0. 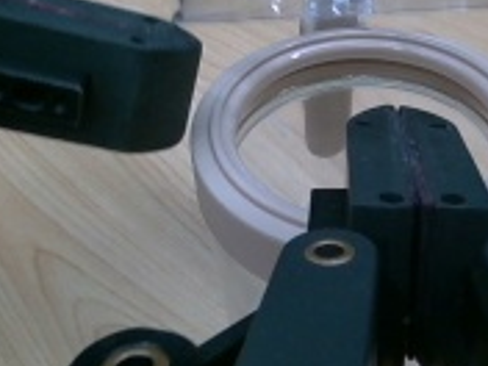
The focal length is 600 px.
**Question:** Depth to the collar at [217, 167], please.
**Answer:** 12.8 cm

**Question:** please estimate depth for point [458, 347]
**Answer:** 7.7 cm

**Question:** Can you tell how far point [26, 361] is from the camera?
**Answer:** 20.9 cm

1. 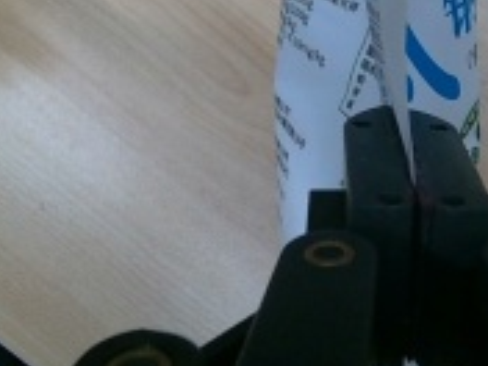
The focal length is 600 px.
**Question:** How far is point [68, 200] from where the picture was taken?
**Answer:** 24.5 cm

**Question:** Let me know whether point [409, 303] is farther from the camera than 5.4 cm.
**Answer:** Yes

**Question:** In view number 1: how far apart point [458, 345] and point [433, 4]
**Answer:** 7.1 cm

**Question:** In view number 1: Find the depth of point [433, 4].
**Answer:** 11.9 cm

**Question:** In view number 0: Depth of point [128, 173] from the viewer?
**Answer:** 26.7 cm

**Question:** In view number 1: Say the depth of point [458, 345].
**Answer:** 8.1 cm

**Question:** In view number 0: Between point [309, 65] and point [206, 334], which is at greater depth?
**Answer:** Point [206, 334]

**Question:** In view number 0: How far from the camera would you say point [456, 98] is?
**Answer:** 14.6 cm

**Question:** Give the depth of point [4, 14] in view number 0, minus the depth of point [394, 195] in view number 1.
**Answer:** 2.7 cm

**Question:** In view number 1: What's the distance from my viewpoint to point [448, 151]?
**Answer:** 9.2 cm

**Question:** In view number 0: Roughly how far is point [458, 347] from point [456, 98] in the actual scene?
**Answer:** 8.6 cm

